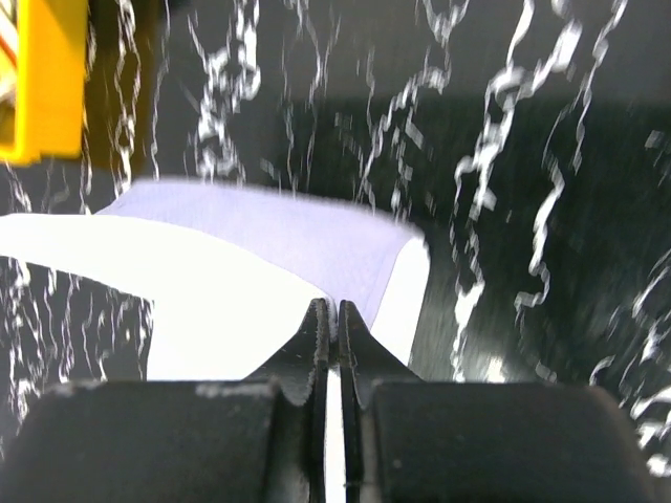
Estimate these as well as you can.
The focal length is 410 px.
The spot at pixel (145, 371) has a depth from the camera of 15.5 inches.
The spot at pixel (106, 83) is at a depth of 15.0 inches.
The straight-line distance between the spot at pixel (417, 463) and the spot at pixel (106, 83) is 17.9 inches.
The camera is separated from the spot at pixel (633, 122) by 8.8 inches.
Measured from the camera, the closer of the spot at pixel (237, 66) and the spot at pixel (603, 264) is the spot at pixel (603, 264).
From the camera's viewpoint, the farther of the spot at pixel (417, 463) and the spot at pixel (334, 30) is the spot at pixel (334, 30).
Between the spot at pixel (603, 264) and the spot at pixel (237, 66), the distance is 11.5 inches.
